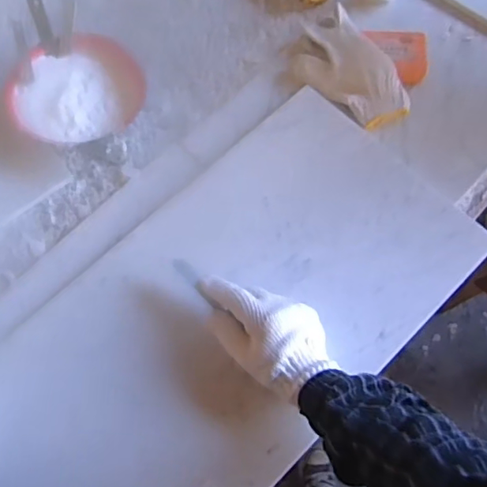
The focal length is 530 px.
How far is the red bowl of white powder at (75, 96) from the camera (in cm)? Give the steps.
Opposite edges: (6, 89), (146, 89)
Actual size ≈ 17.7 cm
Size in pixels = 146 − 6 = 140 px
Depth = focal length × actual size ÷ size in pixels = 530 × 17.7 ÷ 140 = 67.0 cm
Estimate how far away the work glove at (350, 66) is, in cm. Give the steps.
Opposite edges: (302, 23), (391, 123)
Actual size ≈ 17.6 cm
Size in pixels = √((391 − 302)² + (123 − 23)²) = 134 px
Depth = focal length × actual size ÷ size in pixels = 530 × 17.6 ÷ 134 = 69.6 cm
